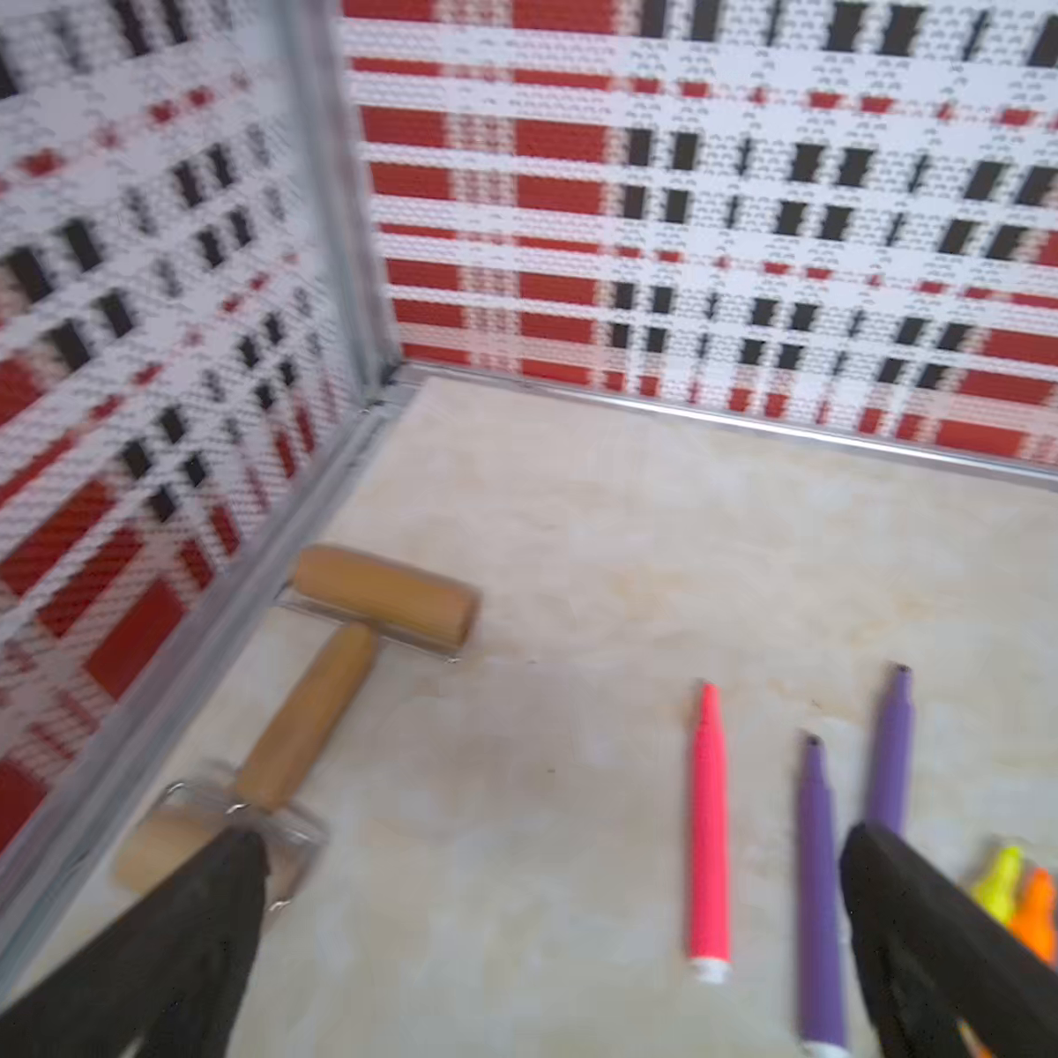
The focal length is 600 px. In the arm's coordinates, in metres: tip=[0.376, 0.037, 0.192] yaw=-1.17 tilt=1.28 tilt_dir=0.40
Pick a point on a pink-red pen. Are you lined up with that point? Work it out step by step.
Pink-red pen: pixel (709, 825)
Going straight down, the gripper lands at: (546, 1048)
Gap right in the image ~ 0.074 m
Gap up in the image ~ 0.074 m
Image right, in the arm's axes = (cos(yaw), sin(yaw)) = (cos(-1.17), sin(-1.17)) = (0.390, -0.921)
Image up, in the arm's axes = (-sin(yaw), cos(yaw)) = (0.921, 0.390)
Move = gap right * image right + gap up * image up = 0.074 * (0.390, -0.921) + 0.074 * (0.921, 0.390) = (0.097, -0.039) m
Goal = tip + move = (0.376, 0.037) + (0.097, -0.039) = (0.473, -0.002) m
Distance to move = sqrt(0.097**2 + (-0.039)**2) = 0.105 m
Lined up (within 0.02 m)? 0.105 >= 0.02, so no
